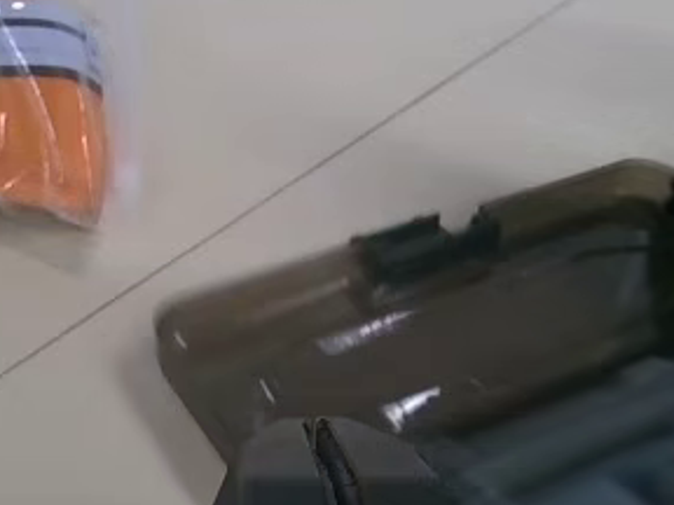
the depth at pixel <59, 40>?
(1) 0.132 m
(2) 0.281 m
2

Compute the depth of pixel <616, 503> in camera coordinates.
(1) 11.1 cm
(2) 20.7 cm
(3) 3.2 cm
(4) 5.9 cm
2

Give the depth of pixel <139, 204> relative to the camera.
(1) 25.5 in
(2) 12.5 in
2

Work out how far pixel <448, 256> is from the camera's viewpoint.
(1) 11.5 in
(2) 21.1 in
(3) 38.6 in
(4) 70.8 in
1

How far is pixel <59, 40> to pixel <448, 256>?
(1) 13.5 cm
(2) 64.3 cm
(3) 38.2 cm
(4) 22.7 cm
1

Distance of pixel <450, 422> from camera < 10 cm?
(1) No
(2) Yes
1

